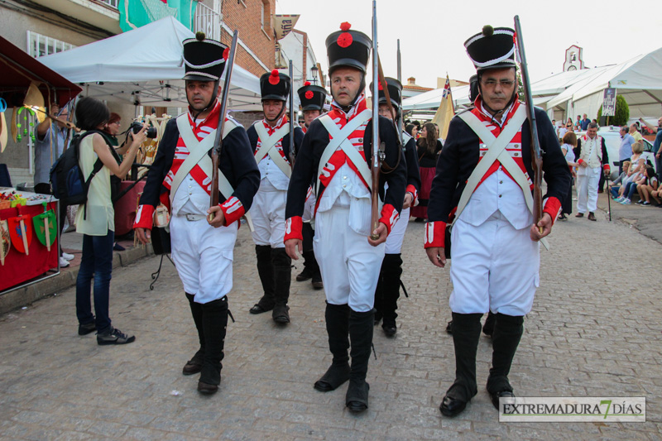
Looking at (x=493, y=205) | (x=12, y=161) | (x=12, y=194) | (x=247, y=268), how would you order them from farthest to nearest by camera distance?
(x=12, y=161) > (x=247, y=268) > (x=12, y=194) > (x=493, y=205)

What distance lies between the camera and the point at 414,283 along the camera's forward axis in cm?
595

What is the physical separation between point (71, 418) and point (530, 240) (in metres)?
2.88

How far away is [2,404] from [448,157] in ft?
10.3

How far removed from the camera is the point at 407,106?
2047 cm

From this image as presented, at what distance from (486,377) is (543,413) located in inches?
19.7

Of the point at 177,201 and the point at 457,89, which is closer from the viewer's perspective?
the point at 177,201

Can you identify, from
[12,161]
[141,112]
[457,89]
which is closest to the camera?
[12,161]

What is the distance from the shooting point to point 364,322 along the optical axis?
10.2 ft

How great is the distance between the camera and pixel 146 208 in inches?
134

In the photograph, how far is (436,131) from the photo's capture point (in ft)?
32.2

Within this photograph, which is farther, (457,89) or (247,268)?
(457,89)

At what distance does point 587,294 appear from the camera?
17.8 feet

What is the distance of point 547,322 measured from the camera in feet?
14.9

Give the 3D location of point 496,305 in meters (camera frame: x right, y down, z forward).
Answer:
(0.99, 0.51, 3.03)

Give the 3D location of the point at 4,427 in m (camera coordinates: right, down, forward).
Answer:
(-1.85, 1.17, 2.85)

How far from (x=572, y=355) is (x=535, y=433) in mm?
1276

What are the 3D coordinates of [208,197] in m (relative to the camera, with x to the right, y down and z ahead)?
(-0.81, -0.15, 3.30)

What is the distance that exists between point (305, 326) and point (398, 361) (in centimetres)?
105

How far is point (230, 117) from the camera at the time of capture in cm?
352

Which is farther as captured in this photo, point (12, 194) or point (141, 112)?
point (141, 112)

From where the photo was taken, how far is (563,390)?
3240 mm

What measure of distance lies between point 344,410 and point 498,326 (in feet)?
3.49
